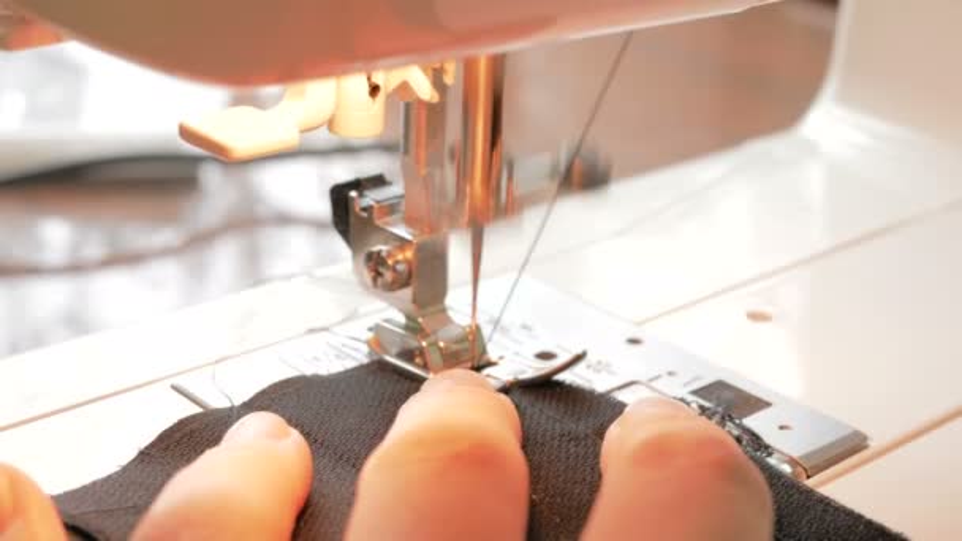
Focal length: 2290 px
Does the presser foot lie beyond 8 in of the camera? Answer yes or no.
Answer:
yes
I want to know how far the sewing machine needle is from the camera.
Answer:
~13.7 in
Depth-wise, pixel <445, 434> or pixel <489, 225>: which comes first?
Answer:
pixel <445, 434>
